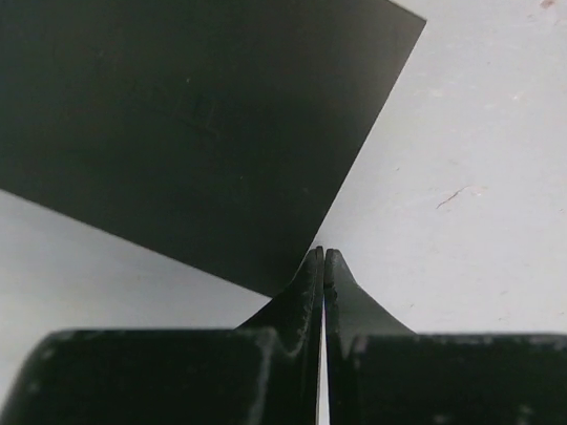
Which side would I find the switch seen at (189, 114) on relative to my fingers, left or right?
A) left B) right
A) left
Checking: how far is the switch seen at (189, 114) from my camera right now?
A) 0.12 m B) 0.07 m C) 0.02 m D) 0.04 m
A) 0.12 m
